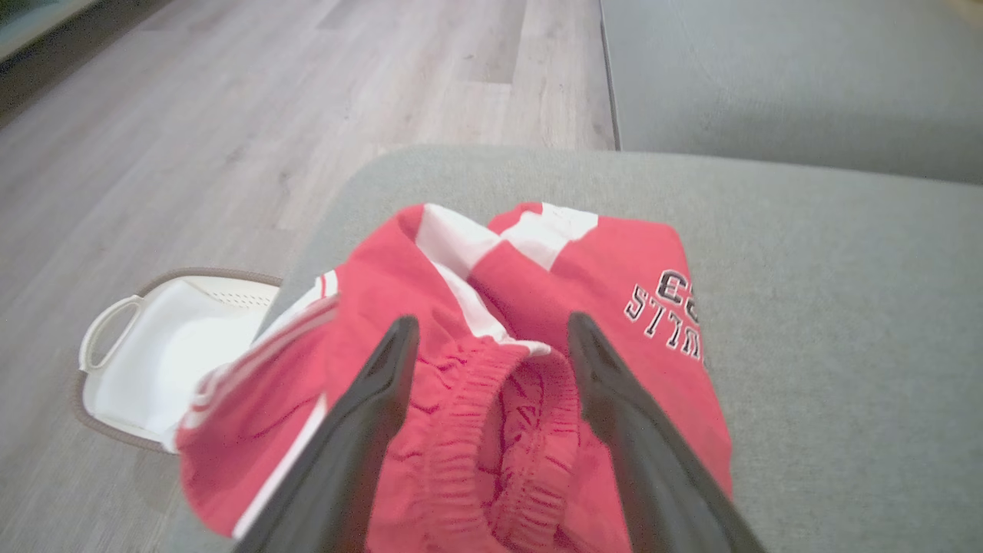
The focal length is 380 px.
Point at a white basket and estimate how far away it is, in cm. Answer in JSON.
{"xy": [196, 312], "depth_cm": 56.1}
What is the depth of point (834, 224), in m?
0.271
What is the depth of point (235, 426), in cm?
15.0
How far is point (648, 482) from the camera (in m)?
0.061
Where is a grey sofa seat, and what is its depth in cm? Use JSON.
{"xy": [834, 83], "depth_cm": 44.3}
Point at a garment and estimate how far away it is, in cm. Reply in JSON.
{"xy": [496, 477], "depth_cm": 11.7}
